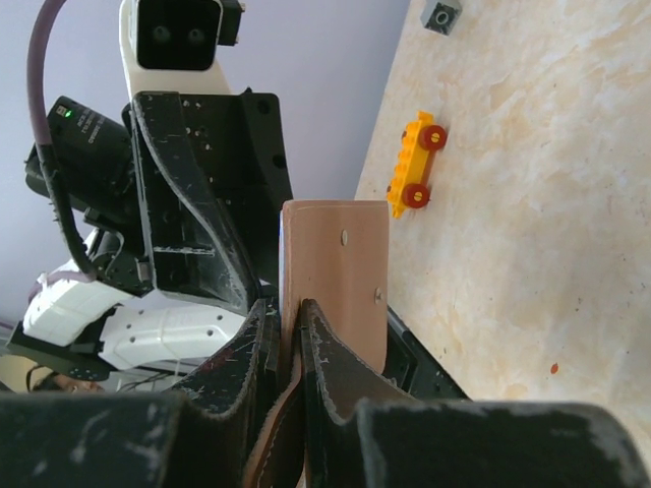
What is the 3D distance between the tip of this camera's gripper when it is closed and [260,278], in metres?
0.084

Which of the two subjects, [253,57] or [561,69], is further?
[253,57]

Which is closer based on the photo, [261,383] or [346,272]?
[261,383]

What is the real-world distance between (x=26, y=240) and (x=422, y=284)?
64.3cm

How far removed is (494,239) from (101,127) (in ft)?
0.995

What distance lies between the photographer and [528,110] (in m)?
0.356

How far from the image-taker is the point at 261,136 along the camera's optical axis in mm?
228

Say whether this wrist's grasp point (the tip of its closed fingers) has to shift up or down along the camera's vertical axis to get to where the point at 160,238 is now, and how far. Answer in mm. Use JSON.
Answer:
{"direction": "up", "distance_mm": 24}

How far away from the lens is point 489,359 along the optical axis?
13.36 inches

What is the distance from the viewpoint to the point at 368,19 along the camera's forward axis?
0.722 m

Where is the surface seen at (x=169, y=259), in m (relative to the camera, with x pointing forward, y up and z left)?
(0.217, -0.008, 0.079)

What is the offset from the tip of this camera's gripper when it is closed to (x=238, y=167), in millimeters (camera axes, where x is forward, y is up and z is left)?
(86, 63, 35)

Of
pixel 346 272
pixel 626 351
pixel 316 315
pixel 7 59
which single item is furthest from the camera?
pixel 7 59

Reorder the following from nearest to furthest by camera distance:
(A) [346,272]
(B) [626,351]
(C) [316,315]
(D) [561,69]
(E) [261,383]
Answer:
1. (E) [261,383]
2. (C) [316,315]
3. (A) [346,272]
4. (B) [626,351]
5. (D) [561,69]

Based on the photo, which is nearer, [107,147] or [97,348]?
[107,147]

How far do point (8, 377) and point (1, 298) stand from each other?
0.135 metres

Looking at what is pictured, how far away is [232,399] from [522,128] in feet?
1.168

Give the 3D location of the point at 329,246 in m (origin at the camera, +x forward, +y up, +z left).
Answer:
(0.142, -0.001, -0.001)

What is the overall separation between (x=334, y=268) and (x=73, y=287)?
34.1cm

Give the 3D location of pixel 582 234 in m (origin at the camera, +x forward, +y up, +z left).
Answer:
(0.281, 0.006, -0.160)

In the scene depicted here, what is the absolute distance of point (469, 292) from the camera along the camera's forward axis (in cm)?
38.1

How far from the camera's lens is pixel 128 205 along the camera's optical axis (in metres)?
0.299

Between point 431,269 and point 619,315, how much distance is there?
0.210 metres

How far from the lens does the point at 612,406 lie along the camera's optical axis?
0.784 ft

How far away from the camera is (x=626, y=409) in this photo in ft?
0.760

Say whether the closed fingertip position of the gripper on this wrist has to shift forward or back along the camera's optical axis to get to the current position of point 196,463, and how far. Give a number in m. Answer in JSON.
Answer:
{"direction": "back", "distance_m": 0.114}

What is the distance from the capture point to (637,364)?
0.231m
